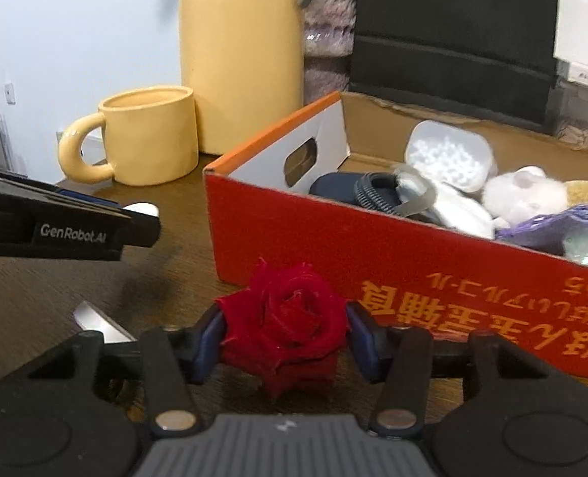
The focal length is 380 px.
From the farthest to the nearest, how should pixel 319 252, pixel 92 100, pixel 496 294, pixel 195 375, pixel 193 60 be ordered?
pixel 92 100, pixel 193 60, pixel 319 252, pixel 496 294, pixel 195 375

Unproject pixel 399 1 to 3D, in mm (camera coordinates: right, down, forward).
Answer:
(130, -285, 379)

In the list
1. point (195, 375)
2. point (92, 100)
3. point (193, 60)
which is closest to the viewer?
point (195, 375)

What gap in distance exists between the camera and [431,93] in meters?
0.42

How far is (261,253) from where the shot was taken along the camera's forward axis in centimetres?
19.4

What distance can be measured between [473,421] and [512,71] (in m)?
0.44

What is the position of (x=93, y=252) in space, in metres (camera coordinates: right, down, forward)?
(-0.075, 0.006, 0.126)

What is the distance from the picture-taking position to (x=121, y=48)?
28.85 inches

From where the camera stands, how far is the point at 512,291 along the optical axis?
5.69 inches

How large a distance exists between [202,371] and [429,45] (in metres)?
0.44

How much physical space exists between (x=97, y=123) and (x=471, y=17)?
41.8 centimetres

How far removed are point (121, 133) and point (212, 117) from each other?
0.327ft

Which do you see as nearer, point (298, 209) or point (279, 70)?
point (298, 209)

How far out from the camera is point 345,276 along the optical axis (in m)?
0.18

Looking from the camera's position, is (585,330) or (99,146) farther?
(99,146)

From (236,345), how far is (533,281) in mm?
123

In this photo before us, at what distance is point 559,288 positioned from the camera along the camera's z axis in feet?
0.44

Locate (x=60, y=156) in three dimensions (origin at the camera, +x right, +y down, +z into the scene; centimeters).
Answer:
(-20.6, -7.1, 28.1)

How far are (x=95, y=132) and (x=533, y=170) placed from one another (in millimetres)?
1017

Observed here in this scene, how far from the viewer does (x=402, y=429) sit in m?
0.06

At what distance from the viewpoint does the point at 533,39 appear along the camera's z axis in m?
0.32

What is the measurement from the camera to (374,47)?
419 mm

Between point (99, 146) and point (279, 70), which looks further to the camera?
point (99, 146)
